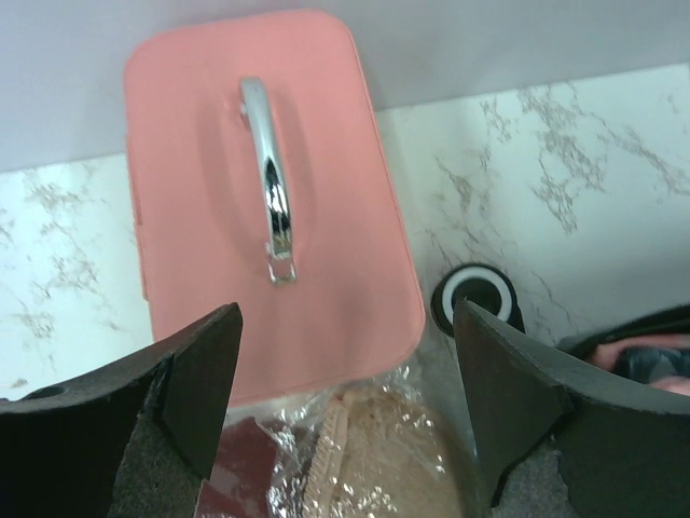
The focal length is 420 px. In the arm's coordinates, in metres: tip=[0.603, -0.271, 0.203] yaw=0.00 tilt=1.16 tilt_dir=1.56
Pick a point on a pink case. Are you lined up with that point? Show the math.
Pink case: at (346, 323)
Where the gripper would land if lowered straight down: (344, 328)
Error right in the picture ≈ 0.001 m
Error up in the picture ≈ 0.002 m
Picture right, in the arm's axes = (cos(yaw), sin(yaw)) = (cos(0.00), sin(0.00)) = (1.000, 0.000)
Picture up, in the arm's axes = (-sin(yaw), cos(yaw)) = (0.000, 1.000)
Move = error right * picture right + error up * picture up = 0.001 * (1.000, 0.000) + 0.002 * (0.000, 1.000) = (0.001, 0.002) m
Goal = tip + move = (0.603, -0.271) + (0.001, 0.002) = (0.604, -0.269) m
Distance to move = sqrt(0.001^2 + 0.002^2) = 0.002 m
Lined up (within 0.02 m)? 0.002 < 0.02, so yes
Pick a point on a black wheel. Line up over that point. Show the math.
Black wheel: at (482, 285)
Where the gripper would land if lowered straight down: (344, 328)
Error right in the picture ≈ 0.095 m
Error up in the picture ≈ 0.040 m
Picture right, in the arm's axes = (cos(yaw), sin(yaw)) = (cos(0.00), sin(0.00)) = (1.000, 0.000)
Picture up, in the arm's axes = (-sin(yaw), cos(yaw)) = (0.000, 1.000)
Move = error right * picture right + error up * picture up = 0.095 * (1.000, 0.000) + 0.040 * (0.000, 1.000) = (0.095, 0.040) m
Goal = tip + move = (0.603, -0.271) + (0.095, 0.040) = (0.698, -0.231) m
Distance to move = sqrt(0.095^2 + 0.040^2) = 0.103 m
Lined up before moving (within 0.02 m)? 0.103 >= 0.02, so no
